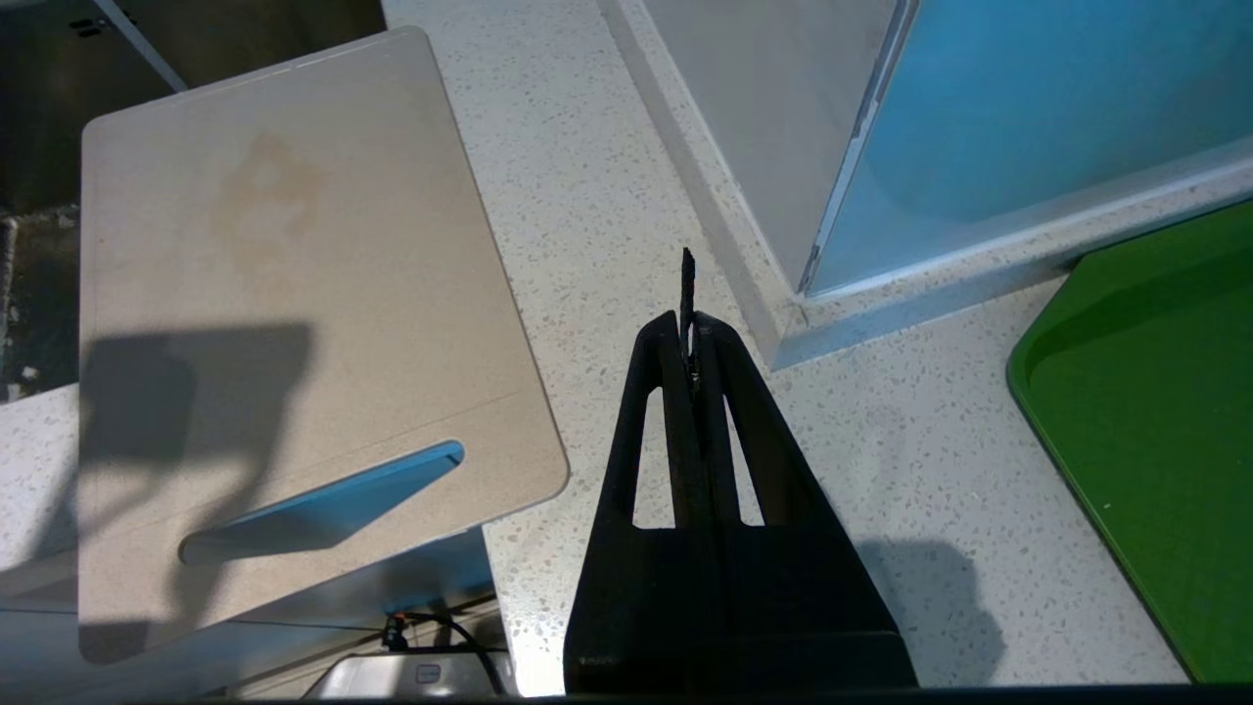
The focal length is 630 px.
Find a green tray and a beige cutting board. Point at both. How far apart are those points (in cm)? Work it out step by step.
Green tray: at (1133, 353), depth ≈ 34.0 cm
Beige cutting board: at (306, 349), depth ≈ 36.1 cm
Difference across the image ≈ 46.1 cm
Depth difference = 36.1 - 34.0 = 2.1 cm
Straight-line distance = √(difference across the image² + depth difference²) = √(46.1² + 2.1²) = 46.1 cm
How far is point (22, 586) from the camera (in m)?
0.32
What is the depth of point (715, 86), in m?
0.34
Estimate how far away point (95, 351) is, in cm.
36.4
